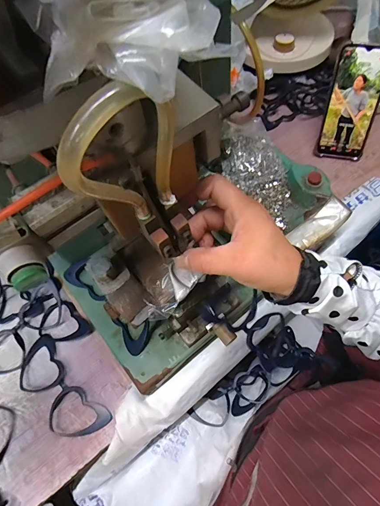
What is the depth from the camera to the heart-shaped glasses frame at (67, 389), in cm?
42.8
